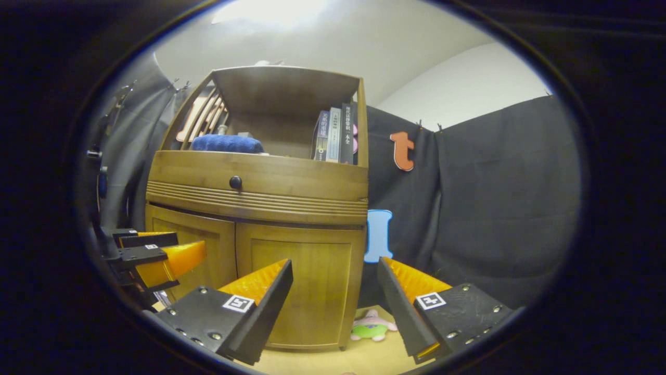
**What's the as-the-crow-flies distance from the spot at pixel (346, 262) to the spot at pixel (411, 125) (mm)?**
That's roughly 1053 millimeters.

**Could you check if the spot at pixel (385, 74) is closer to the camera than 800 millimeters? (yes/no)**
no

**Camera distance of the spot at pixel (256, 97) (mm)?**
520 millimeters or so.

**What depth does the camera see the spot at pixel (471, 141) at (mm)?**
682 millimeters or so.

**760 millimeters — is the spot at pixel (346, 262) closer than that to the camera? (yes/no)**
yes

